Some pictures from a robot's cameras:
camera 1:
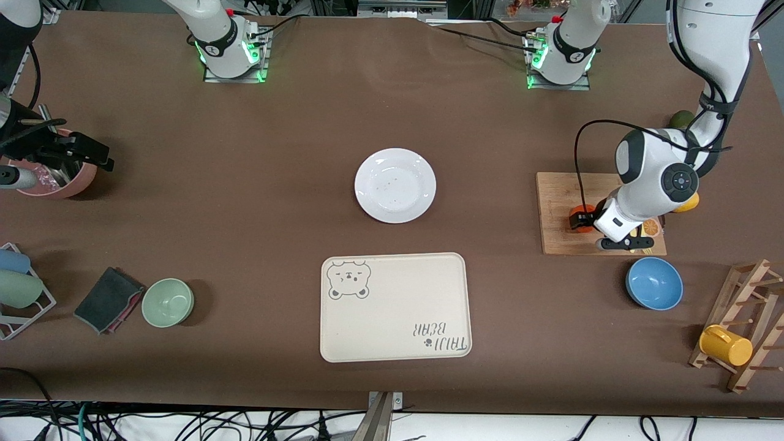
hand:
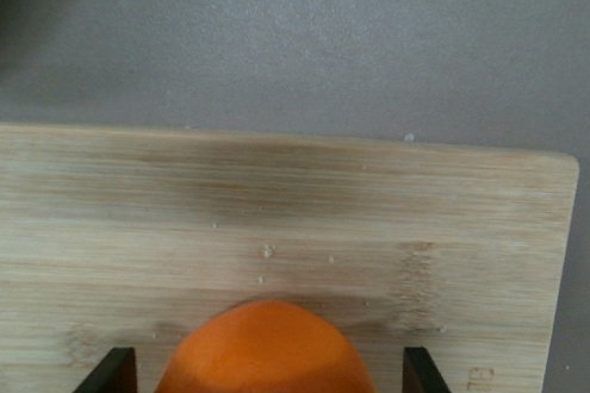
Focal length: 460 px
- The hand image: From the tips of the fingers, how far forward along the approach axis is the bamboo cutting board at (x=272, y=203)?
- Roughly 5 mm.
